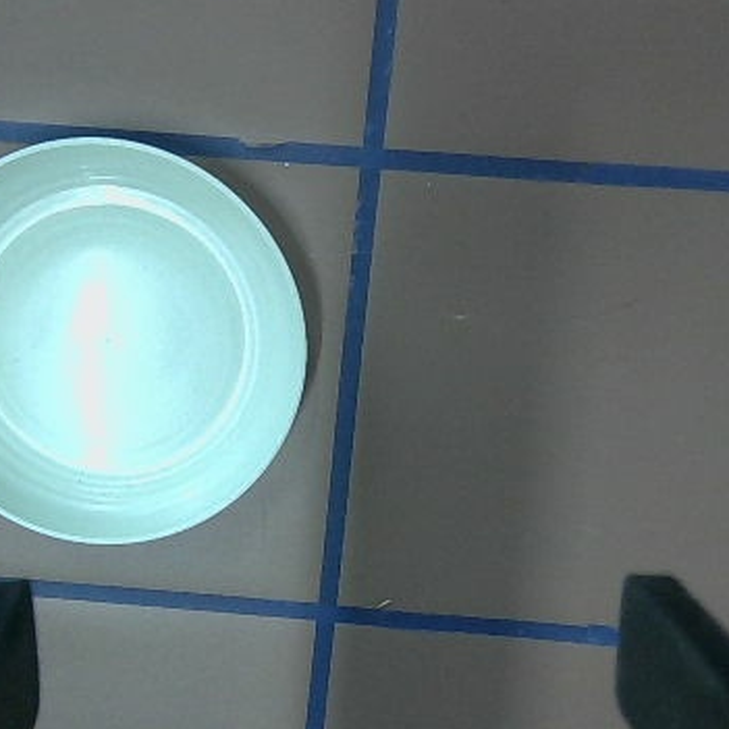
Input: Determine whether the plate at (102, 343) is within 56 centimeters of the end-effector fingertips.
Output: yep
